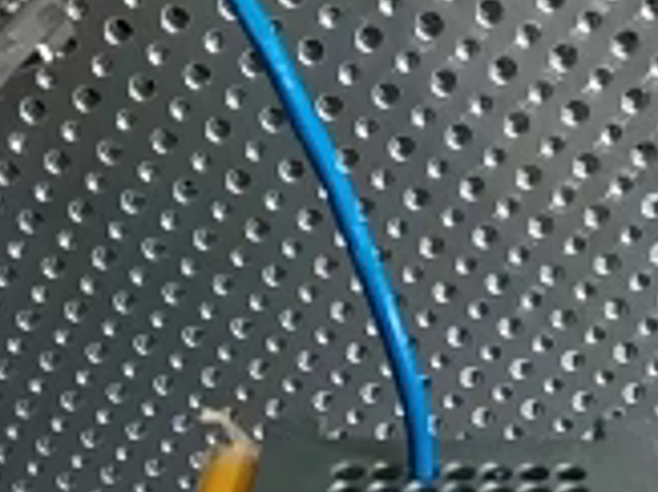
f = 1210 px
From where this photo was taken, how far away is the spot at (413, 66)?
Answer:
Estimated at 15.9in.
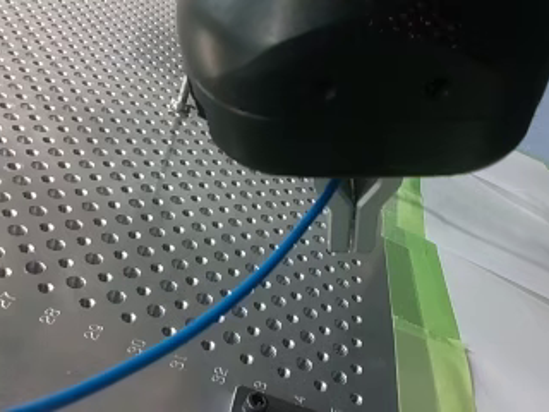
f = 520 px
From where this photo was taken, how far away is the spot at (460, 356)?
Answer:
Estimated at 12.6in.
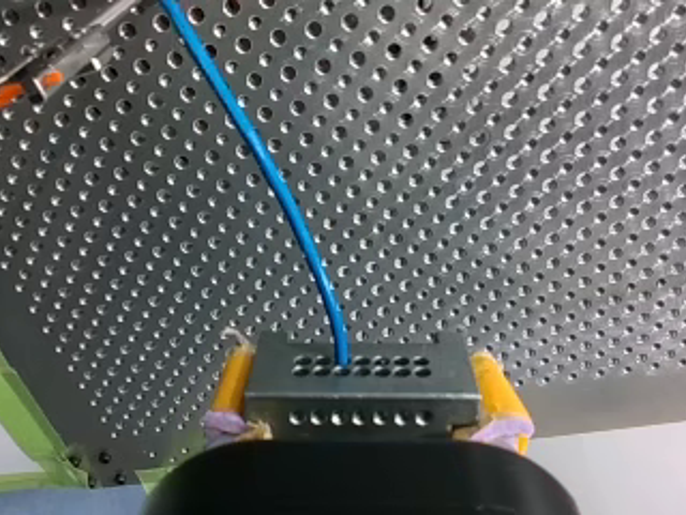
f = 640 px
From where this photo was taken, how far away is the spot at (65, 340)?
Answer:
Estimated at 19.5in.
